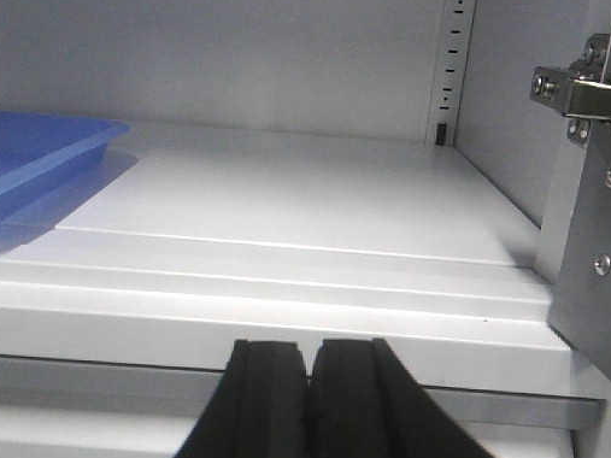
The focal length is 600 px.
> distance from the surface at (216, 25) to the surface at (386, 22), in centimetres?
17.6 cm
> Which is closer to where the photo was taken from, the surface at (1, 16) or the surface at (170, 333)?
the surface at (170, 333)
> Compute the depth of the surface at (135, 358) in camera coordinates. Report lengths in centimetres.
25.8 cm
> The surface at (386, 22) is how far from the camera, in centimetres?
61.4 cm
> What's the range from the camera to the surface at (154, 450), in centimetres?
26.9 cm
